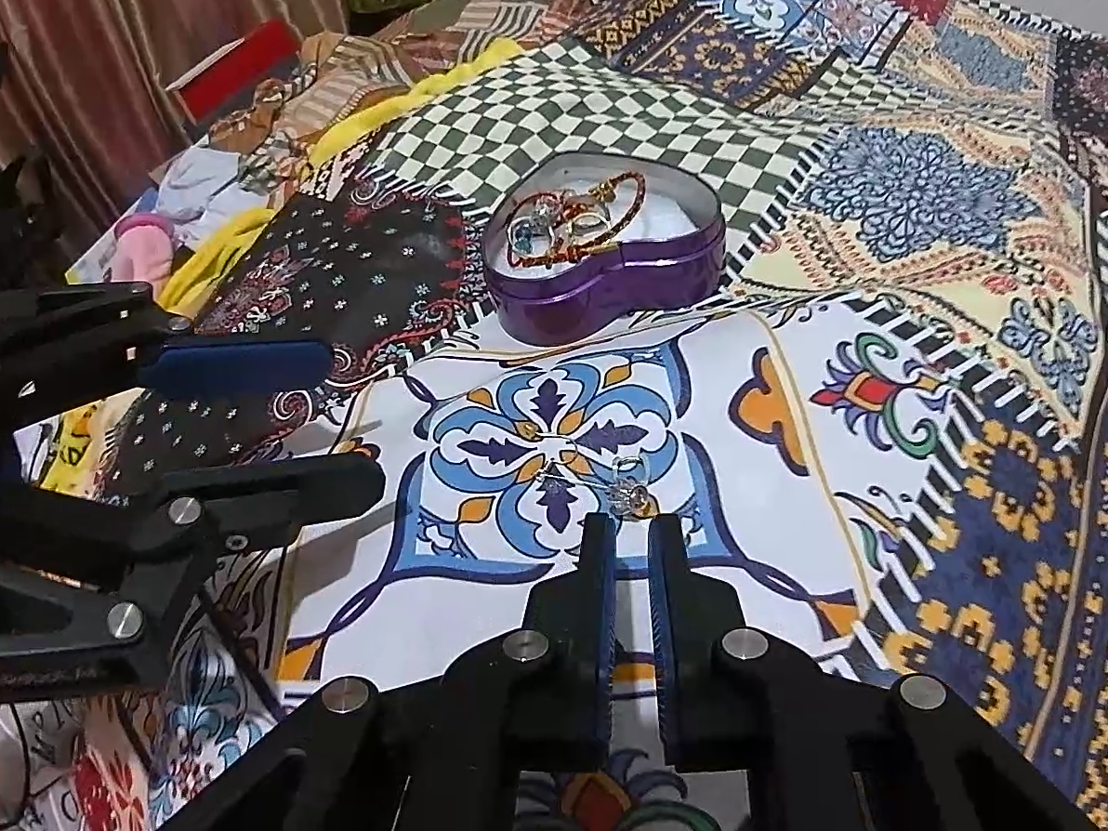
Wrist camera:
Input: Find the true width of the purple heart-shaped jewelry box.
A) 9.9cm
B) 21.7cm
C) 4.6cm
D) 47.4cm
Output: A
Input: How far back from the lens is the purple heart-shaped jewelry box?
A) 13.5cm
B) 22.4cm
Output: B
